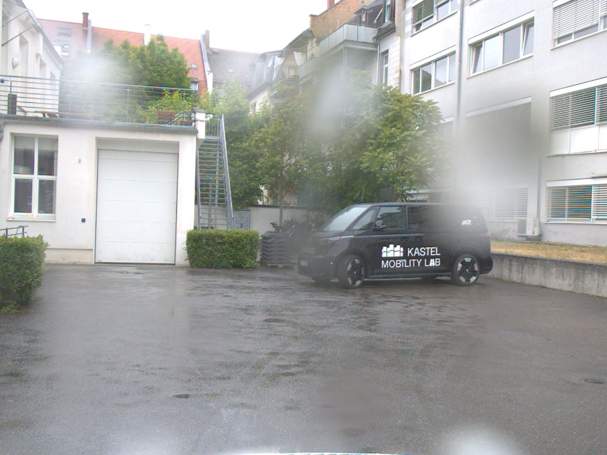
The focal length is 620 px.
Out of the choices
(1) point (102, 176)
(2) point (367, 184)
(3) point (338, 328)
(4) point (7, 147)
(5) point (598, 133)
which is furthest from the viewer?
(2) point (367, 184)

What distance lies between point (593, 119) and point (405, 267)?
417 inches

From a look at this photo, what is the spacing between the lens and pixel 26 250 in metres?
8.80

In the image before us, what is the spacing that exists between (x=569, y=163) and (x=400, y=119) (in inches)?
287

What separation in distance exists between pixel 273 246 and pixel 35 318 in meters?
10.4

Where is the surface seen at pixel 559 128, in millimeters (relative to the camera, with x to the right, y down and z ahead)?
(9137, -3359, 22390)

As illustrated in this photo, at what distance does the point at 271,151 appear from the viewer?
27.9 meters

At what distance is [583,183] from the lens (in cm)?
2123

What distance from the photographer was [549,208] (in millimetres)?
22710

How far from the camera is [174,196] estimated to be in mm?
19646

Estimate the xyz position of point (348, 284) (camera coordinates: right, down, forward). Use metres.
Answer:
(1.00, 1.19, 13.83)

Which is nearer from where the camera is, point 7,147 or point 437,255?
point 437,255

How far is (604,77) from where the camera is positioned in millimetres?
20265

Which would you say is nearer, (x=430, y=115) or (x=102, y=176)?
(x=102, y=176)

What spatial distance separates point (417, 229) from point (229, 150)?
17392 millimetres

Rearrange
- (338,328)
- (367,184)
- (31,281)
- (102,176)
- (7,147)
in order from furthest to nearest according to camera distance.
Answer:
(367,184) > (102,176) > (7,147) > (31,281) > (338,328)

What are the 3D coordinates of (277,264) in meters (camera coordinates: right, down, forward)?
(-0.77, 1.05, 18.36)

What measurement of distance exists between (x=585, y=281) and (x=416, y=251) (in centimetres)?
365

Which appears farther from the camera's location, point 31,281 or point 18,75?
point 18,75

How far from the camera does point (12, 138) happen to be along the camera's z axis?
1806cm

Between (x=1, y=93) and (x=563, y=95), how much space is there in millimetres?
18418

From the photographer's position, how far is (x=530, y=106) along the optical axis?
23.8m

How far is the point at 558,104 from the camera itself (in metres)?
22.7
